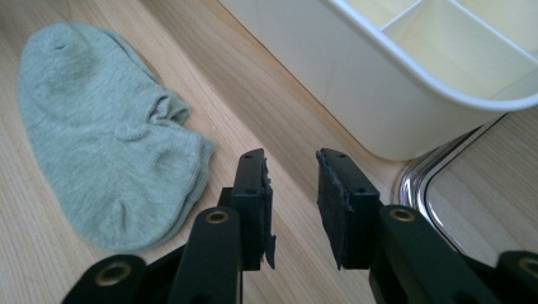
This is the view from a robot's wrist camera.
Determine whether the small grey-green sock at (123, 161) is narrower than 4.4 cm.

no

